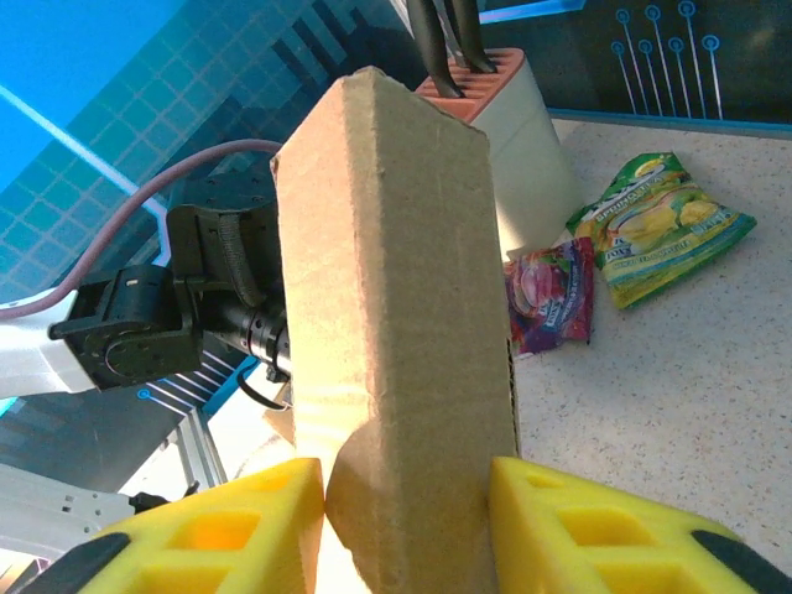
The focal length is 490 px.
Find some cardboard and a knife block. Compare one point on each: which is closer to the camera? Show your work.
Cardboard: pixel (394, 275), depth: about 8.7 cm
Knife block: pixel (537, 192), depth: about 52.6 cm
Depths: 8.7 < 52.6
Answer: cardboard
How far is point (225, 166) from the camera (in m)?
0.71
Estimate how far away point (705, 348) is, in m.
0.41
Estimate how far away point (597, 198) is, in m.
0.57
